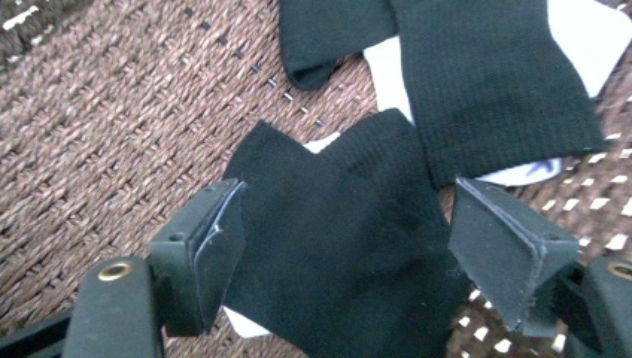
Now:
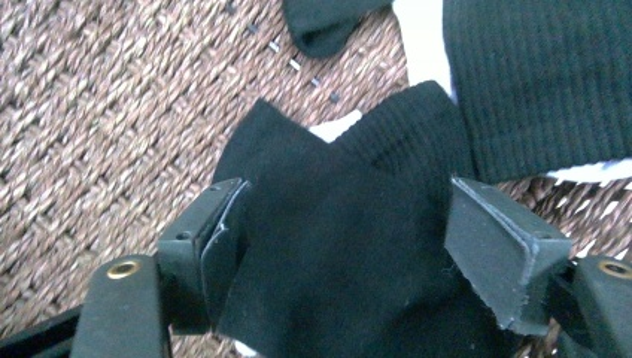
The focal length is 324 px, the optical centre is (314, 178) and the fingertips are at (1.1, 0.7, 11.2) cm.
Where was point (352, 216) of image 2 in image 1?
[332, 210]
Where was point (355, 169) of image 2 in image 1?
[334, 174]
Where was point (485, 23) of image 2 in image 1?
[430, 65]
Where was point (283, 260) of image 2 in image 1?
[276, 248]
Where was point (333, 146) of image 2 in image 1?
[317, 157]
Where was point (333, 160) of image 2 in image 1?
[316, 167]
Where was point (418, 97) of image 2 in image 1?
[384, 120]
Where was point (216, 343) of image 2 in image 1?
[216, 331]
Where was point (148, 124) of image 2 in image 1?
[169, 140]
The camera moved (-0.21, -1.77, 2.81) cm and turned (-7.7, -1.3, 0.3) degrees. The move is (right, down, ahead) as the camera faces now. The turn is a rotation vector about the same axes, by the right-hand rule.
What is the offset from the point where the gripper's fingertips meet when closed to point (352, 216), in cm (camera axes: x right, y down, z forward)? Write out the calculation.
In image 1: (332, 210)
Lens distortion: small
Without the rotation = (332, 210) rotated by (7.7, 1.3, -0.3) degrees = (339, 166)
Parallax in y = 166 - 216 = -50 px
Pixels from centre = 166 - 178 = -12 px
Depth = (focal length * move down - pixels from centre * move ahead) / parallax = (324 * (-1.77) - (-12) * 2.81) / (-50) = (-573.48 - (-33.72)) / (-50) = -539.76 / (-50) = 10.8 cm
Right of the camera = (x - centre x) * depth / focal length = (352 - 314) * 10.8 / 324 = 1.3 cm
Down from the camera = (y - centre y) * depth / focal length = (216 - 178) * 10.8 / 324 = 1.3 cm
Offset = (right, down, depth) - fingertips = (1.3, 1.3, 10.8) - (1.1, 0.7, 11.2) = (0.2, 0.6, -0.4) cm
Between the fingers? yes
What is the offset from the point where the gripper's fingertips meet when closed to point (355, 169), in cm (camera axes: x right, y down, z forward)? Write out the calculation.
In image 1: (334, 174)
Lens distortion: small
Without the rotation = (334, 174) rotated by (7.7, 1.3, -0.3) degrees = (342, 130)
Parallax in y = 130 - 169 = -39 px
Pixels from centre = 130 - 178 = -48 px
Depth = (focal length * move down - pixels from centre * move ahead) / parallax = (324 * (-1.77) - (-48) * 2.81) / (-39) = (-573.48 - (-134.88)) / (-39) = -438.6 / (-39) = 11.2 cm
Right of the camera = (x - centre x) * depth / focal length = (355 - 314) * 11.2 / 324 = 1.4 cm
Down from the camera = (y - centre y) * depth / focal length = (169 - 178) * 11.2 / 324 = -0.3 cm
Offset = (right, down, depth) - fingertips = (1.4, -0.3, 11.2) - (1.1, 0.7, 11.2) = (0.3, -1.0, 0.0) cm
Between the fingers? yes
